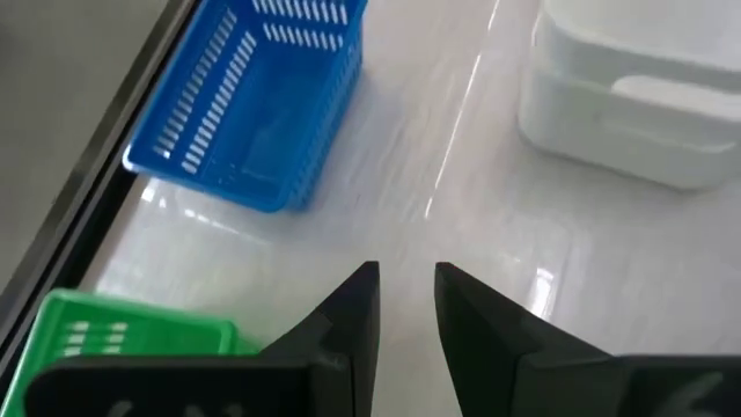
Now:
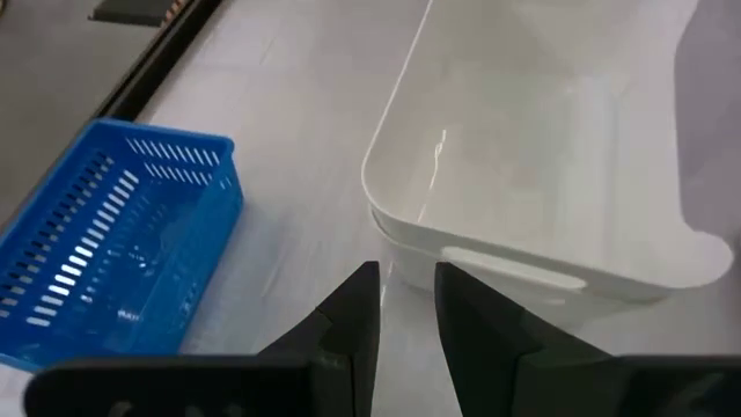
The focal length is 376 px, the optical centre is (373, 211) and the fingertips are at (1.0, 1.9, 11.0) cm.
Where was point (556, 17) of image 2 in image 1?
out of view
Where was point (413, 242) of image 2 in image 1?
[584, 74]
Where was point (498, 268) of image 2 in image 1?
[691, 105]
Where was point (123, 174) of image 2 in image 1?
[244, 35]
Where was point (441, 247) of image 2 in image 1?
[617, 79]
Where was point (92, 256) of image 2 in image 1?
[219, 122]
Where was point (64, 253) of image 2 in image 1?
[199, 115]
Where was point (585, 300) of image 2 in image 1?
out of view
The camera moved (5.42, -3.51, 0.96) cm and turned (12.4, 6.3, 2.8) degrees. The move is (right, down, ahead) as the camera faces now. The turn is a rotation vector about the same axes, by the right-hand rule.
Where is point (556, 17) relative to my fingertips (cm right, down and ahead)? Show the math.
In image 1: out of view, so can't triangulate
Depth ~ 27.1 cm
Right of the camera ~ 13.3 cm
Down from the camera ~ -14.1 cm
From the fingertips = (right, down, depth) - fingertips = (13.3, -14.1, 27.1) - (1.0, 1.9, 11.0) = (12.3, -16.0, 16.1) cm
Between the fingers? no
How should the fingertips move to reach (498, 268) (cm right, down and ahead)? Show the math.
In image 1: (691, 105)
Lens distortion: small
Without the rotation = (691, 105) rotated by (-12.4, -6.3, -2.8) degrees = (613, 181)
Shift in x = 613 - 498 = 115 px
Pixels from centre = 613 - 373 = 240 px
Depth = (focal length * move right - pixels from centre * move ahead) / shift = (376 * 5.42 - 240 * 0.96) / 115 = (2037.92 - 230.4) / 115 = 1807.52 / 115 = 15.7 cm
Right of the camera = (x - centre x) * depth / focal length = (498 - 373) * 15.7 / 376 = 5.2 cm
Down from the camera = (y - centre y) * depth / focal length = (268 - 211) * 15.7 / 376 = 2.4 cm
From the fingertips = (right, down, depth) - fingertips = (5.2, 2.4, 15.7) - (1.0, 1.9, 11.0) = (4.2, 0.5, 4.7) cm
Between the fingers? no
